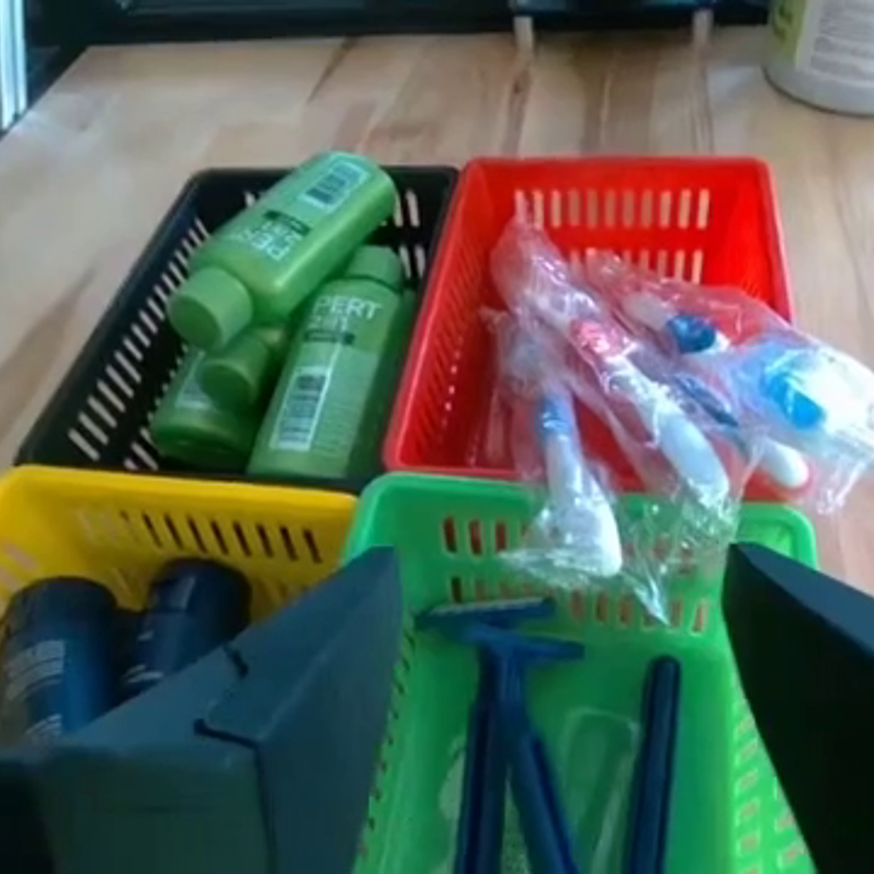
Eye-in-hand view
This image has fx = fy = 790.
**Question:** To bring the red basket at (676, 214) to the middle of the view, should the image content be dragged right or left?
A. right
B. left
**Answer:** B. left

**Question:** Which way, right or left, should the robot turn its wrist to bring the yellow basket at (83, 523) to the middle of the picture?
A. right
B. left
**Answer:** B. left

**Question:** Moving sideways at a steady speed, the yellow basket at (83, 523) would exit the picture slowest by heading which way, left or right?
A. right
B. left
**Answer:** A. right

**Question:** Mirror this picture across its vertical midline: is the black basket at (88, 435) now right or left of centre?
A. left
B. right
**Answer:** B. right

